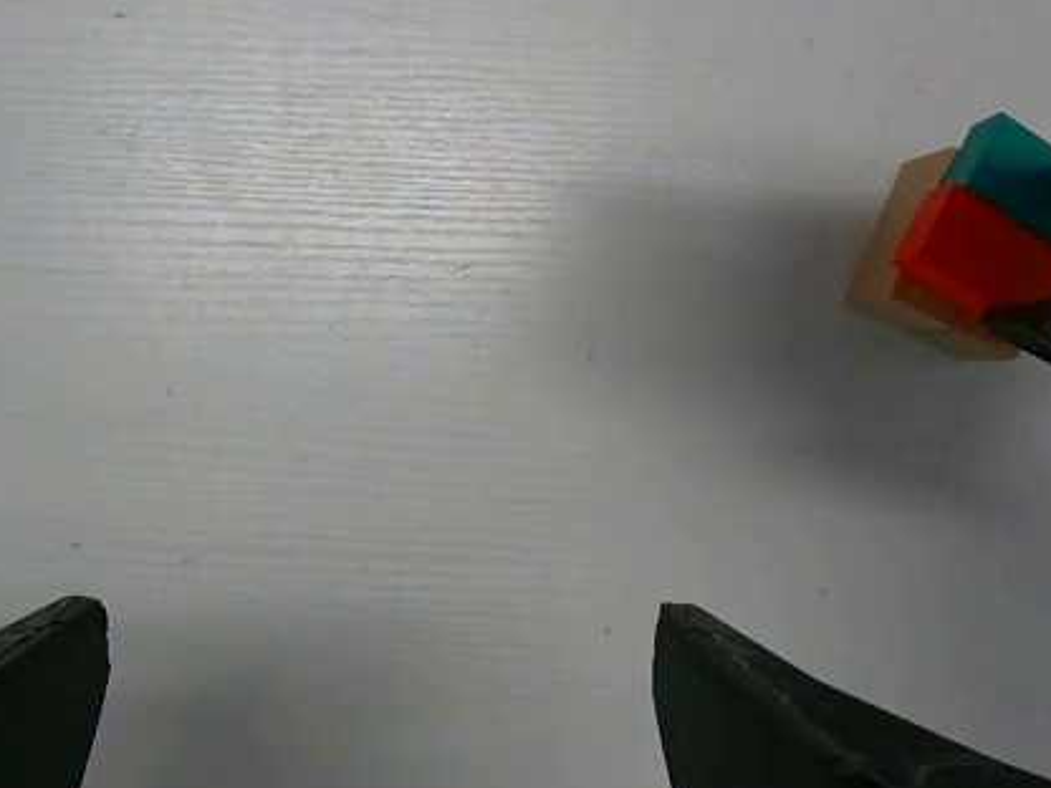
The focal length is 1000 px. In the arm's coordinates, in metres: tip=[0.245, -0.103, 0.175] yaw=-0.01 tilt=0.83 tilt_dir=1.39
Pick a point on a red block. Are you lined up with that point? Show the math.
Red block: pixel (966, 251)
Going straight down, the gripper lands at: (304, 527)
Offset right in the image ≈ 0.192 m
Offset up in the image ≈ 0.083 m
Image right, in the arm's axes = (cos(yaw), sin(yaw)) = (cos(-0.01), sin(-0.01)) = (1.000, -0.010)
Image up, in the arm's axes = (-sin(yaw), cos(yaw)) = (0.010, 1.000)
Move = offset right × image right + offset up × image up = 0.192 × (1.000, -0.010) + 0.083 × (0.010, 1.000) = (0.193, 0.081) m
New position = tip + move = (0.245, -0.103) + (0.193, 0.081) = (0.438, -0.022) m
Length of the move = √(0.193² + 0.081²) = 0.209 m
Lined up (within 0.02 m)? 0.209 ≥ 0.02, so no
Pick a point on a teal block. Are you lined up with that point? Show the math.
Teal block: pixel (1011, 167)
Going straight down, the gripper lands at: (304, 527)
Offset right in the image ≈ 0.204 m
Offset up in the image ≈ 0.107 m
Image right, in the arm's axes = (cos(yaw), sin(yaw)) = (cos(-0.01), sin(-0.01)) = (1.000, -0.010)
Image up, in the arm's axes = (-sin(yaw), cos(yaw)) = (0.010, 1.000)
Move = offset right × image right + offset up × image up = 0.204 × (1.000, -0.010) + 0.107 × (0.010, 1.000) = (0.205, 0.105) m
New position = tip + move = (0.245, -0.103) + (0.205, 0.105) = (0.450, 0.002) m
Length of the move = √(0.205² + 0.105²) = 0.230 m
Lined up (within 0.02 m)? 0.230 ≥ 0.02, so no
